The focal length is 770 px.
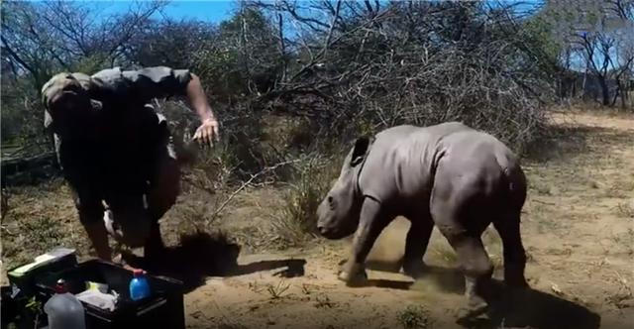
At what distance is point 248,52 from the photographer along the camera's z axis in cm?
908

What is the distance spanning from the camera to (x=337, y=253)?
5520 millimetres

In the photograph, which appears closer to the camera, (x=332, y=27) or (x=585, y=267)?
(x=585, y=267)

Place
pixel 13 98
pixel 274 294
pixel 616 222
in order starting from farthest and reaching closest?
pixel 13 98, pixel 616 222, pixel 274 294

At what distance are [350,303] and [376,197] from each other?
2.09 feet

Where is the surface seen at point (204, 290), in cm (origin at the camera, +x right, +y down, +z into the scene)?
(-70, 78, 475)

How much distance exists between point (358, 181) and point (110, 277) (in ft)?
5.31

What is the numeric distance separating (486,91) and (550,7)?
34.7 feet

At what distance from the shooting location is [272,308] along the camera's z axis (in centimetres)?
437

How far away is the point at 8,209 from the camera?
6.92 metres

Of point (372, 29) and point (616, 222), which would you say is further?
point (372, 29)

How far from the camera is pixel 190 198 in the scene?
276 inches

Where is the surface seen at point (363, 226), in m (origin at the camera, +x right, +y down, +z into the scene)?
(0.28, 0.37, 4.61)

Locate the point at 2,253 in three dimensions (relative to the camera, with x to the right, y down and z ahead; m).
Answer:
(-2.31, 0.65, 5.63)

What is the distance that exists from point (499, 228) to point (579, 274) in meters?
1.13

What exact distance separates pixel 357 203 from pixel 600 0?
59.6ft

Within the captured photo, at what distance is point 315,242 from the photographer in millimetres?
5738

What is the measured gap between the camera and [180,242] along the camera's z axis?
5734 mm

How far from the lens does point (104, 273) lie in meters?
3.99

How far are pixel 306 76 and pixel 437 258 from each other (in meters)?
4.30

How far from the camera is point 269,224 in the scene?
19.8 feet

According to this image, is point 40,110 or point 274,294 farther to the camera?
point 40,110

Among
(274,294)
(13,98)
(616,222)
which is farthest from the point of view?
(13,98)
